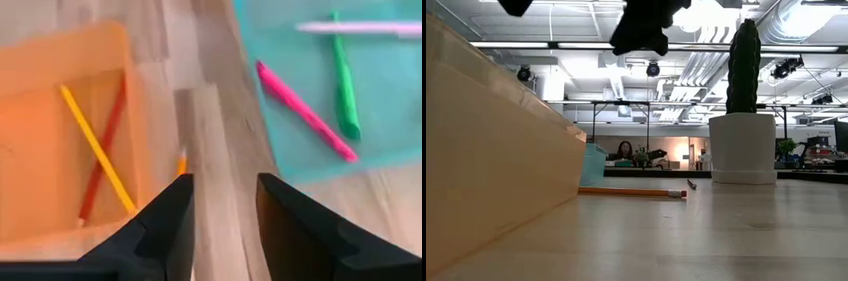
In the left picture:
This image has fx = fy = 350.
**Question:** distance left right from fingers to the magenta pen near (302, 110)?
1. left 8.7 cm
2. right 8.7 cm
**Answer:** 2. right 8.7 cm

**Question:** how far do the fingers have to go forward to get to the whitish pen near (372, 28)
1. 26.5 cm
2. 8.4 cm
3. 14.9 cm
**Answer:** 1. 26.5 cm

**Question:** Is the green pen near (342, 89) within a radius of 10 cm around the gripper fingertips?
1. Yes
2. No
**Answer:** 2. No

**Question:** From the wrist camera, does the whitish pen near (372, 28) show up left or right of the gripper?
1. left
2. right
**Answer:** 2. right

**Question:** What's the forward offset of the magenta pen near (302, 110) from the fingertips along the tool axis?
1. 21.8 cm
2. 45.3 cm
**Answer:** 1. 21.8 cm

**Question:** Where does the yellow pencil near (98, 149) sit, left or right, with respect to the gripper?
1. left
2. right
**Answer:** 1. left

